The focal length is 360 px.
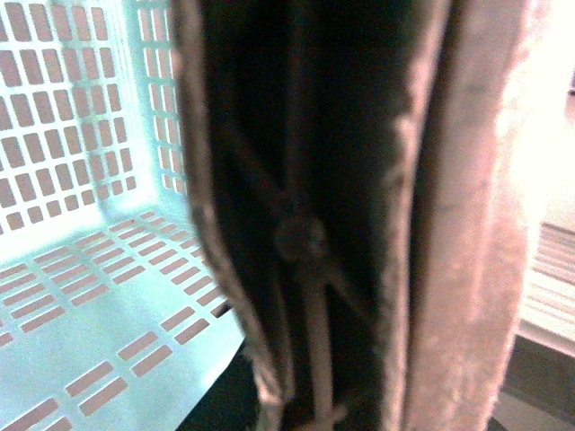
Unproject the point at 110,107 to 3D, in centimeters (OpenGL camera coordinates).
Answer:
(-14.2, 9.1, -28.6)

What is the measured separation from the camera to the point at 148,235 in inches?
11.96

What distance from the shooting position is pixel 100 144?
11.43 inches

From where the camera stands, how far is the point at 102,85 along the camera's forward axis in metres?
0.276

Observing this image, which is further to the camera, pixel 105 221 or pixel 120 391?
pixel 105 221

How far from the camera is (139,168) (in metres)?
0.320

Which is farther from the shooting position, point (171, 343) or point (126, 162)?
point (126, 162)

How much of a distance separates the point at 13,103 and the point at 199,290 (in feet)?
0.585

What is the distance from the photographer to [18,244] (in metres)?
0.268

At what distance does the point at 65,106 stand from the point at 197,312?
7.10 inches

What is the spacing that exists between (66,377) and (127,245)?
0.116 meters

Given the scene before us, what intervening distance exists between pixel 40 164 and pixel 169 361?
0.177 meters

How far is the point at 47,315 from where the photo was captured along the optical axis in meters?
0.229

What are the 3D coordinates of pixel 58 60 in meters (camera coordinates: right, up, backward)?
(-0.161, 0.113, -0.251)

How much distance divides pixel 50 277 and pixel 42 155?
90 mm

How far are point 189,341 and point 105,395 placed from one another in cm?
5.2

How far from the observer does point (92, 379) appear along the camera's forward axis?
0.197 meters

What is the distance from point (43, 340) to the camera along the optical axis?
21.3 centimetres

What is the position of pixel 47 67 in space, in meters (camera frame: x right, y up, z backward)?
(-0.167, 0.106, -0.248)

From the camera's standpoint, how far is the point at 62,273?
0.260m

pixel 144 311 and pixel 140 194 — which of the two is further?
pixel 140 194
